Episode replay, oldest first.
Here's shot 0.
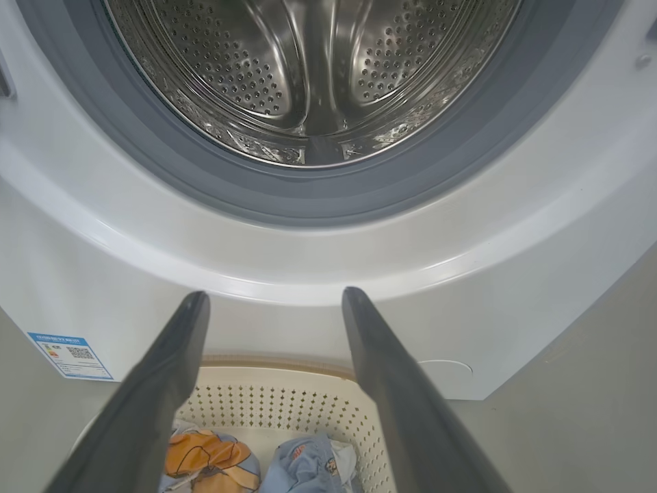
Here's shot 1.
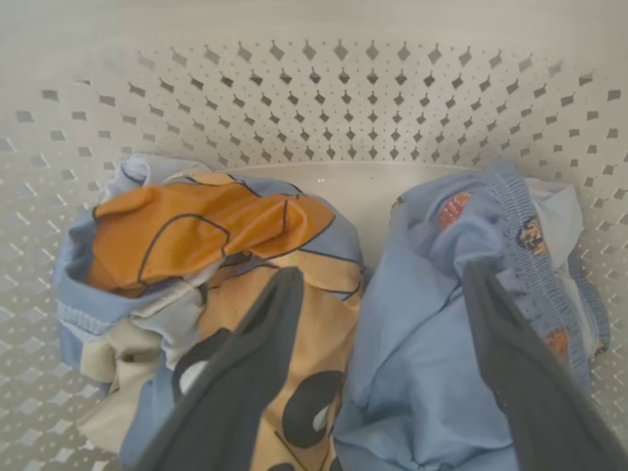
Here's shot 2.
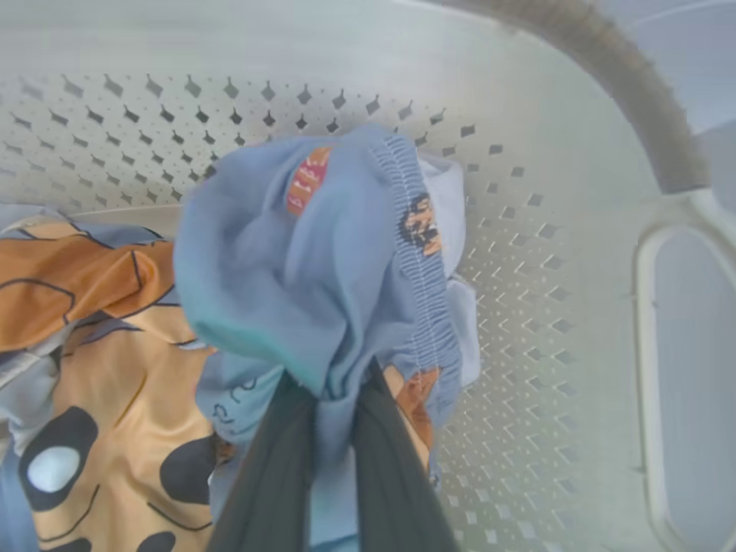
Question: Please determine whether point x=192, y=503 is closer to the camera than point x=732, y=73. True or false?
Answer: true

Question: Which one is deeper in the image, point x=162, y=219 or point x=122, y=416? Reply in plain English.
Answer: Point x=162, y=219 is further.

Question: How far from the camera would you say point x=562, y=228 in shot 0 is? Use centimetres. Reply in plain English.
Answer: Estimated at 27.4 cm.

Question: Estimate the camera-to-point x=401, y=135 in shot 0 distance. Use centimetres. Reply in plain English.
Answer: Its depth is about 26.4 cm.

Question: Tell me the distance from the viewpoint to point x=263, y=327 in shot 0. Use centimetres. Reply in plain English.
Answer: It's 34.1 cm away.

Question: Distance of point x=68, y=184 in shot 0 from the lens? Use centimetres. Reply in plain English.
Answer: Close to 22.3 cm.

